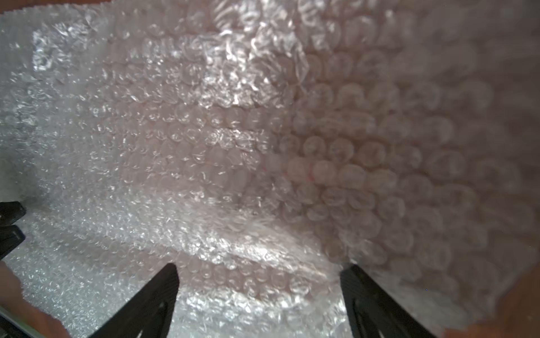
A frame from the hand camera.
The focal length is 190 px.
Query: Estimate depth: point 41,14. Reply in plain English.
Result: The z-distance from the camera to point 41,14 is 0.111 meters.
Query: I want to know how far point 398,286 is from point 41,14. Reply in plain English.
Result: The estimated distance from point 41,14 to point 398,286 is 0.237 meters.
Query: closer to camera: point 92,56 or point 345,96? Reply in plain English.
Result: For point 92,56 versus point 345,96, closer to the camera is point 345,96.
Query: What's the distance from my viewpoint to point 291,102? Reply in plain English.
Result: Relative to the camera, point 291,102 sits at a depth of 0.081 meters.
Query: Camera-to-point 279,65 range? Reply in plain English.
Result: The range from the camera to point 279,65 is 0.078 meters.
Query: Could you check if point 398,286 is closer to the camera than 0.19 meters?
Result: Yes
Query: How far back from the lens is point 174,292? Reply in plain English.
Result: Point 174,292 lies at roughly 0.093 meters from the camera.
